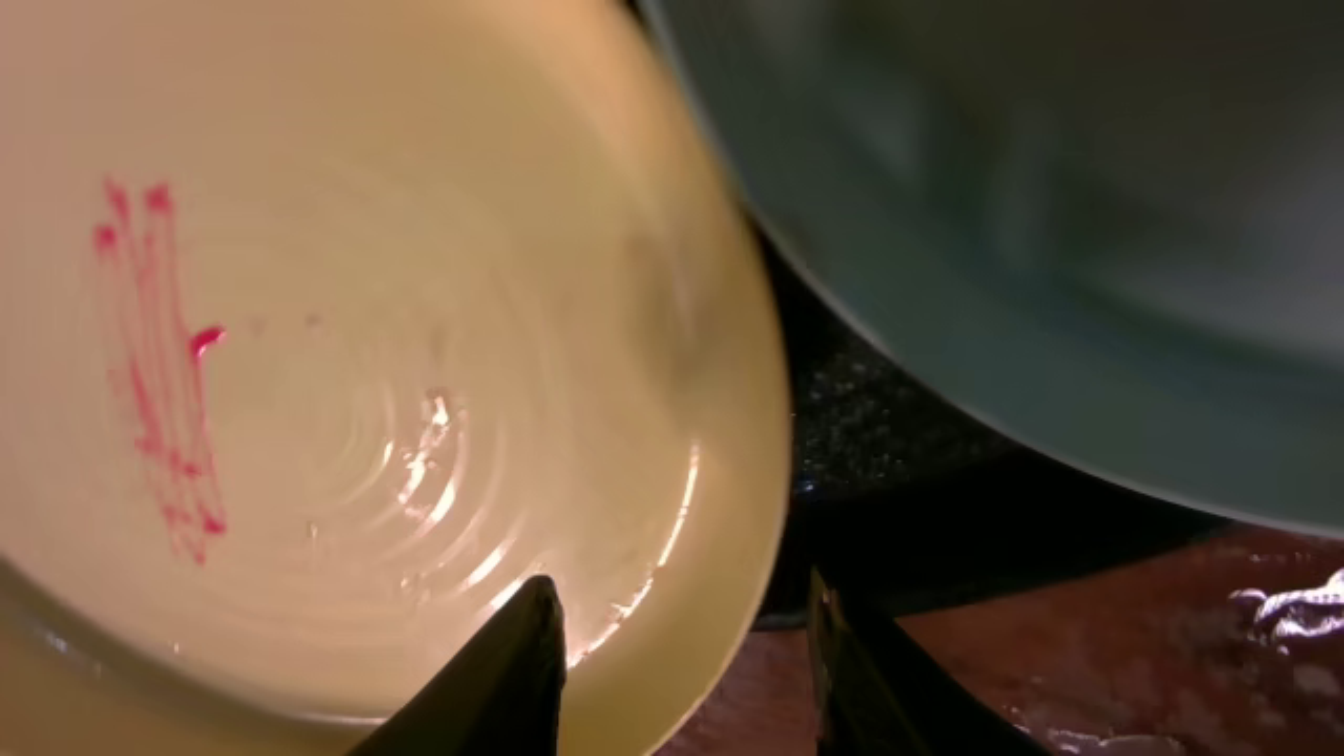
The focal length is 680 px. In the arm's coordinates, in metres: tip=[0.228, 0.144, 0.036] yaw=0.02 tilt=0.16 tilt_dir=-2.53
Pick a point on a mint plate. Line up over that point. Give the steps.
Mint plate: pixel (1051, 253)
Spot straight below the gripper: (691, 473)
Gap right in the picture: about 0.054 m
Gap up in the picture: about 0.042 m
Picture right, in the arm's axes = (cos(yaw), sin(yaw)) = (cos(0.02), sin(0.02)) = (1.000, 0.020)
Picture up, in the arm's axes = (-sin(yaw), cos(yaw)) = (-0.020, 1.000)
Move = gap right * picture right + gap up * picture up = 0.054 * (1.000, 0.020) + 0.042 * (-0.020, 1.000) = (0.053, 0.043) m
Goal = tip + move = (0.228, 0.144) + (0.053, 0.043) = (0.281, 0.187) m
Distance to move = sqrt(0.053^2 + 0.043^2) = 0.068 m
Lined up before the move (within 0.02 m)? 0.068 >= 0.02, so no
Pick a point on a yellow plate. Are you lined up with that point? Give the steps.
Yellow plate: pixel (402, 400)
Spot straight below the gripper: (691, 473)
Gap right in the picture: about -0.055 m
Gap up in the picture: about 0.009 m
Picture right, in the arm's axes = (cos(yaw), sin(yaw)) = (cos(0.02), sin(0.02)) = (1.000, 0.020)
Picture up, in the arm's axes = (-sin(yaw), cos(yaw)) = (-0.020, 1.000)
Move = gap right * picture right + gap up * picture up = -0.055 * (1.000, 0.020) + 0.009 * (-0.020, 1.000) = (-0.055, 0.008) m
Goal = tip + move = (0.228, 0.144) + (-0.055, 0.008) = (0.173, 0.152) m
Distance to move = sqrt((-0.055)^2 + 0.008^2) = 0.056 m
Lined up (within 0.02 m)? 0.056 >= 0.02, so no
